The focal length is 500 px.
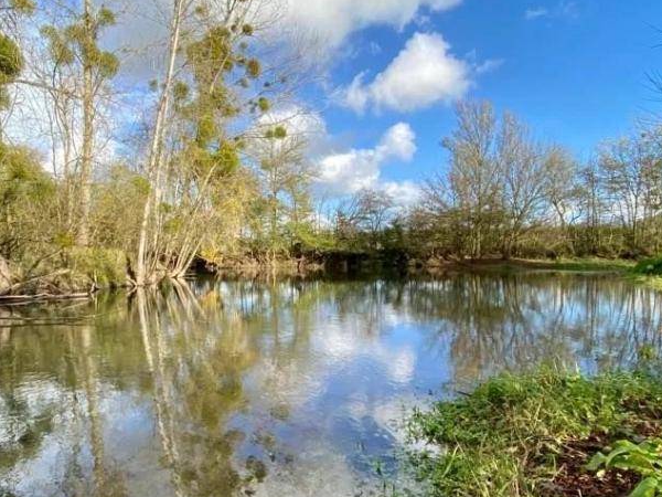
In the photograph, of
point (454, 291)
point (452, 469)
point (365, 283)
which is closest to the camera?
point (452, 469)

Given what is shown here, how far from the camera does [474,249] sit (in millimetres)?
35852

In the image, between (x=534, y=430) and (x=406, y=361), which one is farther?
(x=406, y=361)

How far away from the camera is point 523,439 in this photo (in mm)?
4097

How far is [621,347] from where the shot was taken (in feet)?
28.7

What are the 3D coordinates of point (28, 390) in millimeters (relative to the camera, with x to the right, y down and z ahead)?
(-3714, 1739, 5726)

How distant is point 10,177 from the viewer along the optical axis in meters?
12.4

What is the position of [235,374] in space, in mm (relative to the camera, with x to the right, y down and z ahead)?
(-1371, 1798, 6900)

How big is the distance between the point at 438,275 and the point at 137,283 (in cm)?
1867

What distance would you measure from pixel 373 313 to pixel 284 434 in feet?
30.7

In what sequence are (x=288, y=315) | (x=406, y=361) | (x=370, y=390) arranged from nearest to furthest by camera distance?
(x=370, y=390)
(x=406, y=361)
(x=288, y=315)

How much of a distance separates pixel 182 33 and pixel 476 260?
25512mm

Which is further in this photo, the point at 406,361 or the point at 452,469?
the point at 406,361

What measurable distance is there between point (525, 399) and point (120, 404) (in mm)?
4263

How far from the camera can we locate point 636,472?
11.3 feet

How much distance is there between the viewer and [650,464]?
10.2 feet

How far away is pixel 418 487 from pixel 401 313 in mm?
10269

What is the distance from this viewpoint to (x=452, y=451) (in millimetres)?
4202

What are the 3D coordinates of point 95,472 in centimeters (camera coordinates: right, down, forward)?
(-189, 179, 375)

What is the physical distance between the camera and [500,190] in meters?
34.2

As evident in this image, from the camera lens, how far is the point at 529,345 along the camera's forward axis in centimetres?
894

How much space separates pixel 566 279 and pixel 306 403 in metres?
22.0

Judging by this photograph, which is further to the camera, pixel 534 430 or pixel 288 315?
pixel 288 315
